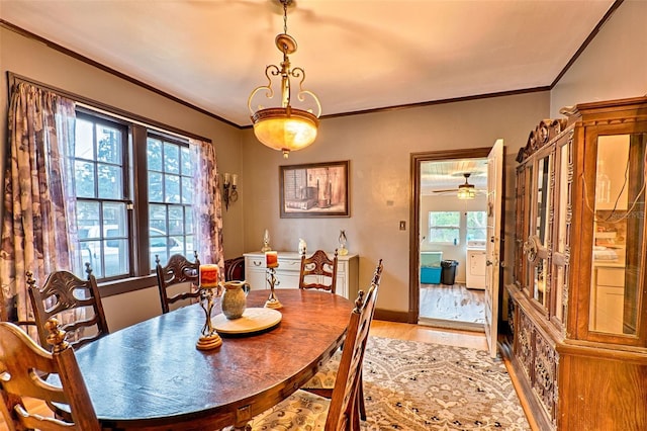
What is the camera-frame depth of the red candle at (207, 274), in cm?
142.5
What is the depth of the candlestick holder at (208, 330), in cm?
140.3
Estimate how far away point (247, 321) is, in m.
1.632
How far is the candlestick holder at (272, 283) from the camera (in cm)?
200.7
